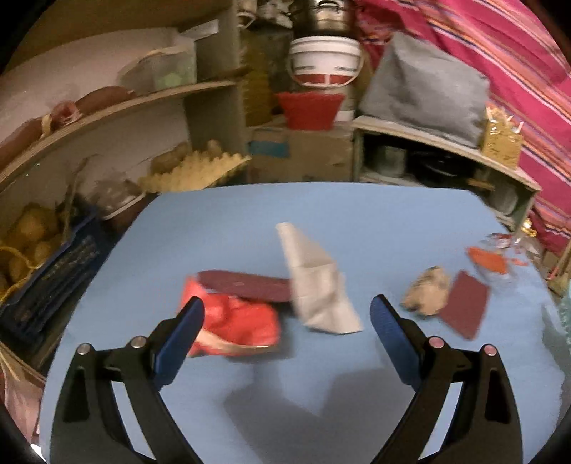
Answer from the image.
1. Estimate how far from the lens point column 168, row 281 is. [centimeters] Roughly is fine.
Approx. 23 centimeters.
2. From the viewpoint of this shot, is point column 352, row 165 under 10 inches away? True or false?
False.
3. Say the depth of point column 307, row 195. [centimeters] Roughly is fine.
Approx. 36 centimeters.
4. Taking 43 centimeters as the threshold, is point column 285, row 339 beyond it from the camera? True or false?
False.
